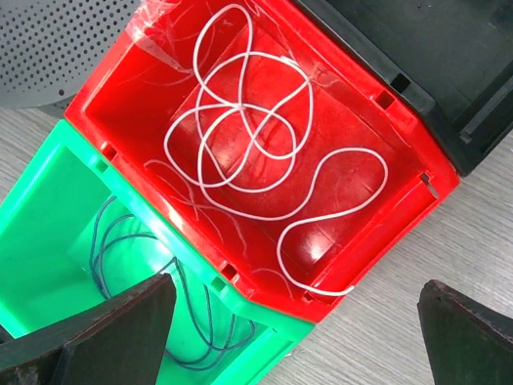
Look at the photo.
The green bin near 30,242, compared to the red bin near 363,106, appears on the left side in the image.
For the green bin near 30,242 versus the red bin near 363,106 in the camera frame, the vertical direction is down.
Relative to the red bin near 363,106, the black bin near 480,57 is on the right in the image.
